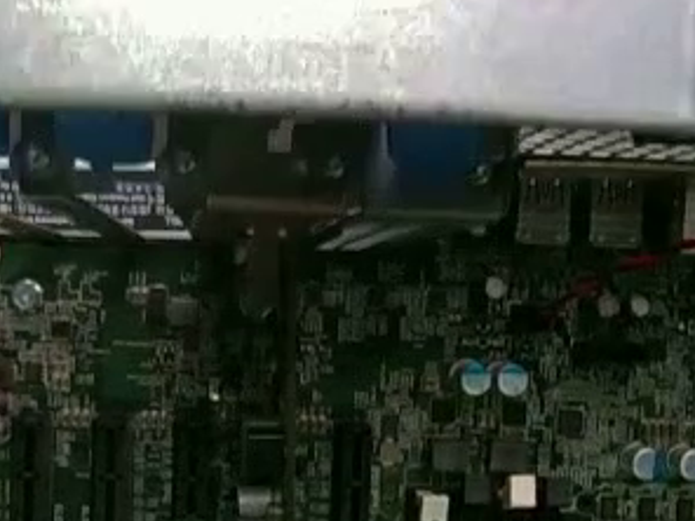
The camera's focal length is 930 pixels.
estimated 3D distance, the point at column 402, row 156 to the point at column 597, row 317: 5.3in
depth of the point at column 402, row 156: 4.9in
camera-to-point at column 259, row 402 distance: 9.2in
